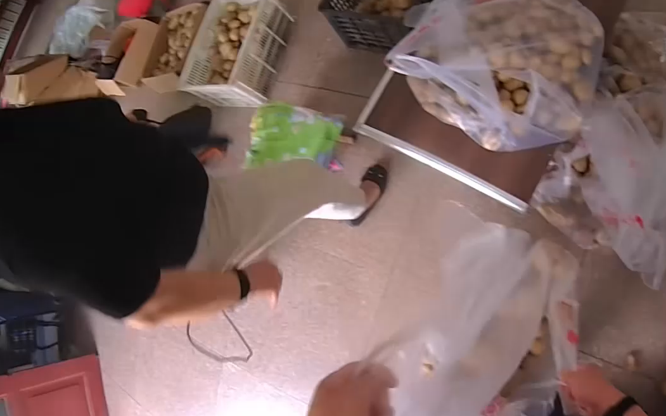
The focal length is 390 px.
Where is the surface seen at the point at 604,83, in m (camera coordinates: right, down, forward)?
(0.904, -0.490, 1.076)

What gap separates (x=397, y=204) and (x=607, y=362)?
0.975m

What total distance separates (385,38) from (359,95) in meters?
0.248

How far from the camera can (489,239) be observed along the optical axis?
65.5cm

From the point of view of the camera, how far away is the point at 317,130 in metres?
1.267

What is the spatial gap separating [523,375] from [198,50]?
1754mm

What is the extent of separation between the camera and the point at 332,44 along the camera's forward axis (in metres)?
1.620

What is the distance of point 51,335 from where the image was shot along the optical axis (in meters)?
2.000

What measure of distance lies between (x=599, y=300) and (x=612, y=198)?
1.622 feet

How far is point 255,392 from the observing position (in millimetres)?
1599

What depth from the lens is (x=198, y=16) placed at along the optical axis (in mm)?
1658

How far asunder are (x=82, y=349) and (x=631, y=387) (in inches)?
121.47

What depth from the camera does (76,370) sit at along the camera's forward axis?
2117mm

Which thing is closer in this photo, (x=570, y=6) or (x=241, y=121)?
(x=570, y=6)

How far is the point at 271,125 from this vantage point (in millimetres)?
1349

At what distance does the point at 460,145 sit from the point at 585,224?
0.512m

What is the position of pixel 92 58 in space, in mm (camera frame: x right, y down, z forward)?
(-1580, -1018, 2030)

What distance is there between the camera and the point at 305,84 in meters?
1.630

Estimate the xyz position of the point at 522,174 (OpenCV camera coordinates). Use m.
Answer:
(0.519, -0.108, 0.996)
